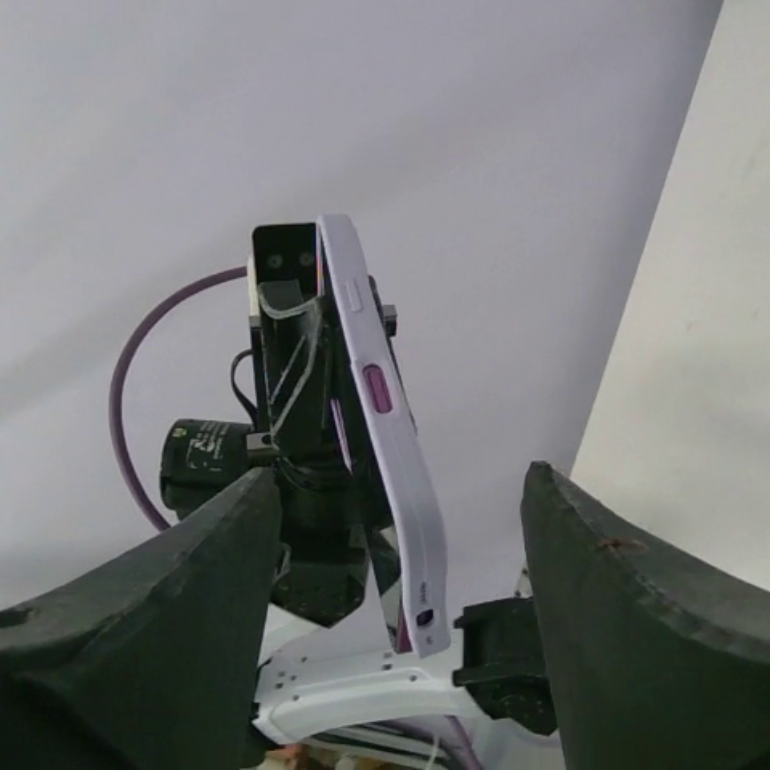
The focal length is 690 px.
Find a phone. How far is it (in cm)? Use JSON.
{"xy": [345, 281], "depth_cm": 22.1}
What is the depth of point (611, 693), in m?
0.08
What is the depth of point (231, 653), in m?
0.10
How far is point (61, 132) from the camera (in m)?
0.76
